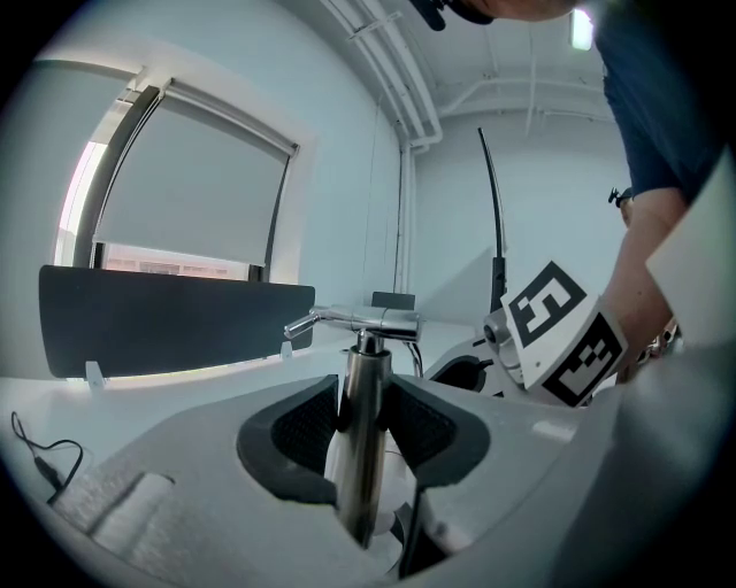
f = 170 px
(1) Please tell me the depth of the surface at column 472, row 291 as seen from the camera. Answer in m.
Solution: 1.477 m
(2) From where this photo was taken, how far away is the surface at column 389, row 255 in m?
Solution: 1.452 m
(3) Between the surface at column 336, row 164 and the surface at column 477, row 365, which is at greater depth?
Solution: the surface at column 336, row 164
